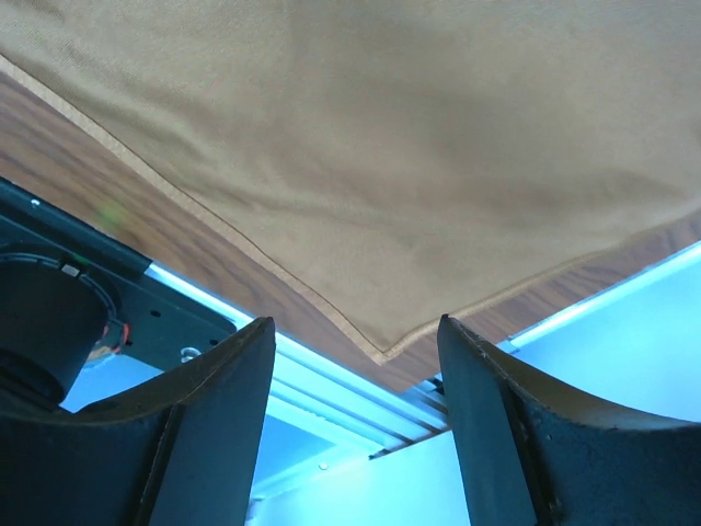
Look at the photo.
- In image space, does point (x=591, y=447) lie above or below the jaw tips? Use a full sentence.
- In the photo, point (x=591, y=447) is below the jaw tips.
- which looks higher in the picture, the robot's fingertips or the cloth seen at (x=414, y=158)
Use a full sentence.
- In the picture, the cloth seen at (x=414, y=158) appears higher than the robot's fingertips.
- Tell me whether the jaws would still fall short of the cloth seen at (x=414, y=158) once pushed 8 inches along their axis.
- no
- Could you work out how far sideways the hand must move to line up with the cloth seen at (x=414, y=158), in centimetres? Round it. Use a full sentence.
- Taken left-right from the claw, the cloth seen at (x=414, y=158) is located 3 centimetres to the right.
